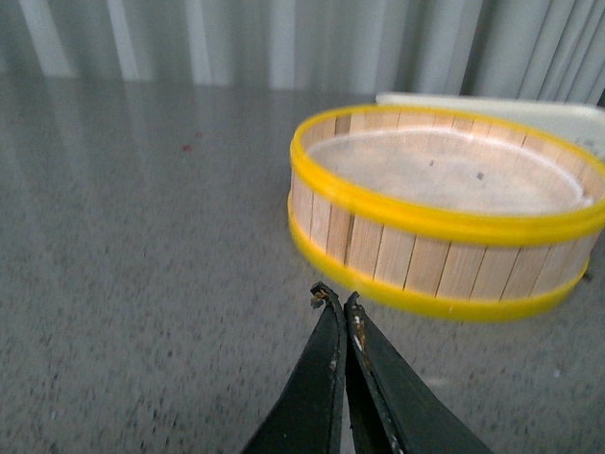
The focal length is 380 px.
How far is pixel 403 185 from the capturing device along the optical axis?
0.991 feet

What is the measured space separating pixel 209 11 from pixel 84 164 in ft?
1.359

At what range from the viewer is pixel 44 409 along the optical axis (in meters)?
0.161

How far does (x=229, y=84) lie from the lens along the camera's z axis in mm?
730

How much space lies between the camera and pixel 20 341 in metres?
0.191

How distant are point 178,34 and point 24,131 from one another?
0.351 meters

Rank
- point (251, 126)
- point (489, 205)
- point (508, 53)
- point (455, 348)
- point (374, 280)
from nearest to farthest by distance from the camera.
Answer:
point (455, 348) < point (374, 280) < point (489, 205) < point (251, 126) < point (508, 53)

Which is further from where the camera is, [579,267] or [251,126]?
[251,126]

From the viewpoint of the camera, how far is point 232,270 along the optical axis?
0.248 metres

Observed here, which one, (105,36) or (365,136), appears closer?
(365,136)

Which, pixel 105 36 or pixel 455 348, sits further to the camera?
pixel 105 36

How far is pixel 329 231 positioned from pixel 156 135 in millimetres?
328

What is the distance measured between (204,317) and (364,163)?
198mm

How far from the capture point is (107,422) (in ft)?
0.514

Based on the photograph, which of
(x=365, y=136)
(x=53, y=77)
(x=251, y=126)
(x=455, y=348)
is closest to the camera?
(x=455, y=348)

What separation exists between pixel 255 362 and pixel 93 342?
0.084 metres

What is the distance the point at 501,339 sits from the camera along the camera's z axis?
8.12 inches

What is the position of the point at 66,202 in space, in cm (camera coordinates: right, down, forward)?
(-19.7, -2.1, 31.7)

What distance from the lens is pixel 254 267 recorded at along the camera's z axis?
0.252m

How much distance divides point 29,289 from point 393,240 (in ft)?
0.699

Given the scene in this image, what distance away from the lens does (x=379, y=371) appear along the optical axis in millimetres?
72

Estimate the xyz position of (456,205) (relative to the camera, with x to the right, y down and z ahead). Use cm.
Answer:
(11.1, -1.5, 27.6)

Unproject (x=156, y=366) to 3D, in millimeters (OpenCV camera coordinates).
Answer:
(-70, 67, 181)
